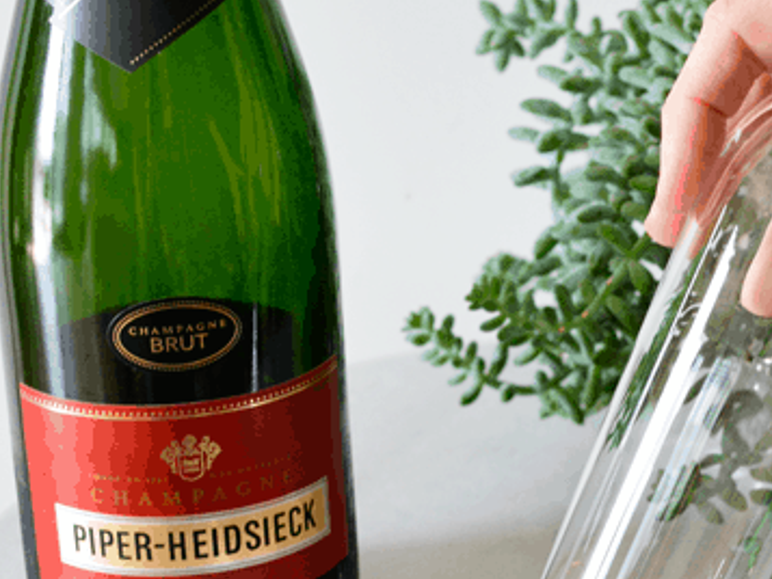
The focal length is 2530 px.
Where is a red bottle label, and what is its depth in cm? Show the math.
Position in the image: (189, 497)
Opposite edges: (33, 510), (340, 485)
Apparent size = √((340 − 33)² + (510 − 485)²) = 308 px
True size ≈ 7.9 cm
Depth = focal length × true size ÷ apparent size = 2530 × 7.9 ÷ 308 = 64.9 cm
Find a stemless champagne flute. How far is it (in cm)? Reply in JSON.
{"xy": [727, 413], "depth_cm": 63.7}
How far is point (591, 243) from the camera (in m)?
0.736
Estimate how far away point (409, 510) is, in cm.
80.4
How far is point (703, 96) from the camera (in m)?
0.710
